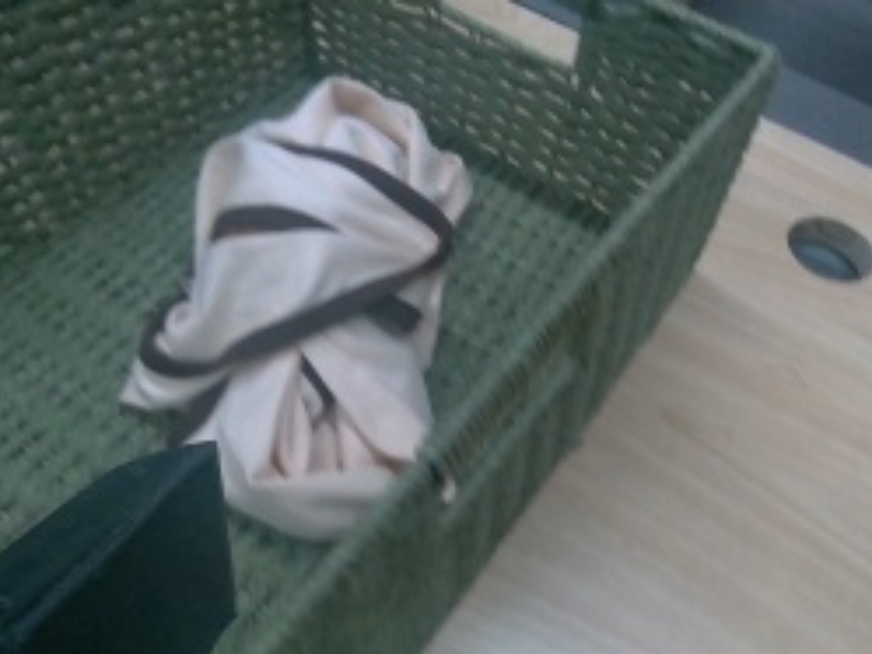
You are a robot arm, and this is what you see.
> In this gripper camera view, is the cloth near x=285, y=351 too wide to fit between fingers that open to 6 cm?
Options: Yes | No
Yes
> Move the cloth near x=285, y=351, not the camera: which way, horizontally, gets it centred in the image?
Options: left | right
right
